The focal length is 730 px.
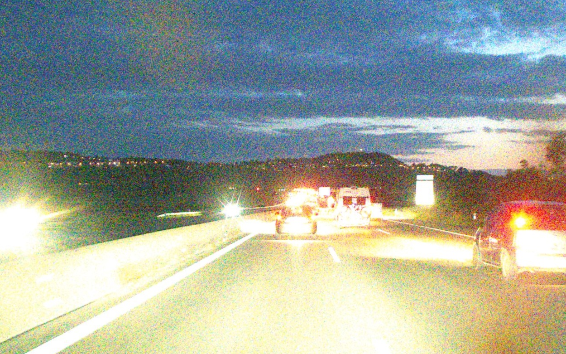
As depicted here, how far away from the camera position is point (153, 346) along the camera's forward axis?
7867 millimetres

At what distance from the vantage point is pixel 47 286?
9.92m

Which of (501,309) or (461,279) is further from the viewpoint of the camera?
(461,279)

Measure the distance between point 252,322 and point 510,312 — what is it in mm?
3832

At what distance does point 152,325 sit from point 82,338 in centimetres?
108

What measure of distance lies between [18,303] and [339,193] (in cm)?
3526

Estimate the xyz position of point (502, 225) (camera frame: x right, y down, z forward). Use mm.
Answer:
(4757, 1003, 15575)

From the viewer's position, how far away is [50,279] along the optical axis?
992cm

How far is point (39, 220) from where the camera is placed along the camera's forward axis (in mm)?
44304

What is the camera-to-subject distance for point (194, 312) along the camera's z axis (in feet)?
34.4

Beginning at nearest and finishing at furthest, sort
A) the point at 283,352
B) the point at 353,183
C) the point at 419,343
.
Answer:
1. the point at 283,352
2. the point at 419,343
3. the point at 353,183

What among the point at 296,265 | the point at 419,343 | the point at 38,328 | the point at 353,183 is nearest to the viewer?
the point at 419,343

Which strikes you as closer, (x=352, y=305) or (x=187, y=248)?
(x=352, y=305)

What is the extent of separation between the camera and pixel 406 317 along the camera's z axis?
33.3 ft

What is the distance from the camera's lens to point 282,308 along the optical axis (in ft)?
35.5

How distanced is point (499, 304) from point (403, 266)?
7.18 meters

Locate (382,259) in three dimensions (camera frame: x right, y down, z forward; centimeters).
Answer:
(281, 224, 2051)

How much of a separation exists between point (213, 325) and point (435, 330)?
9.26 ft

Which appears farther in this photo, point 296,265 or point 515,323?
point 296,265

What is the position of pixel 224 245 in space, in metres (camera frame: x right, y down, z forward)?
(-2.14, 2.40, 26.78)

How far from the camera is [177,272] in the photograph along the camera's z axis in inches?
647

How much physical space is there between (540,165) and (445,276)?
138 feet

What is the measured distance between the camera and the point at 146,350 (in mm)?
7784
